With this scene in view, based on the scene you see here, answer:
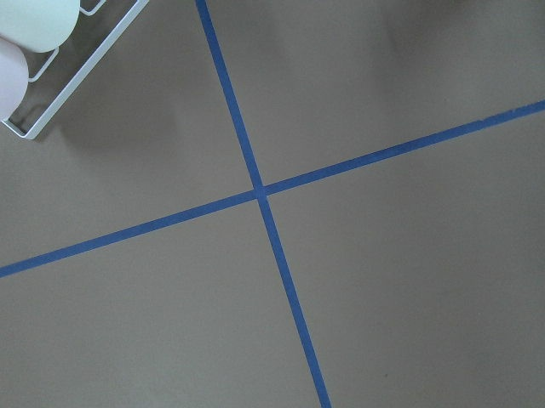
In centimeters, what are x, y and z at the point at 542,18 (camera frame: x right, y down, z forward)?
(26.8, -18.8, 39.1)

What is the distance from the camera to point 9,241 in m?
0.40

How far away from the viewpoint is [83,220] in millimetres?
401

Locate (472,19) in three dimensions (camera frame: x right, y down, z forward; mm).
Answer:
(198, -186, 392)

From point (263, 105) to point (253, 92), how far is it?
1.7cm

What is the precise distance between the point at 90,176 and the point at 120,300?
0.13 meters

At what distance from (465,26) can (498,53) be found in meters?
0.04

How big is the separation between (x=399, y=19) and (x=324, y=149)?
0.485 ft

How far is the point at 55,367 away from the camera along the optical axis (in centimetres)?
40.7

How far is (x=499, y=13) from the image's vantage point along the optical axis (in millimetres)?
391

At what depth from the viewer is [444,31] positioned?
15.44 inches

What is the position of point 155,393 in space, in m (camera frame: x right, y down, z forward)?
(-0.121, 0.193, 0.407)

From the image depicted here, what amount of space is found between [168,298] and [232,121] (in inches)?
7.53

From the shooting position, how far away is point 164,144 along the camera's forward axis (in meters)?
0.40

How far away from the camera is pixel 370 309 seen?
0.40 meters

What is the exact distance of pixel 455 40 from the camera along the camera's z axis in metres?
0.39

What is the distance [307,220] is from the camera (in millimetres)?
400

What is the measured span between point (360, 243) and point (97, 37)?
33.4 cm
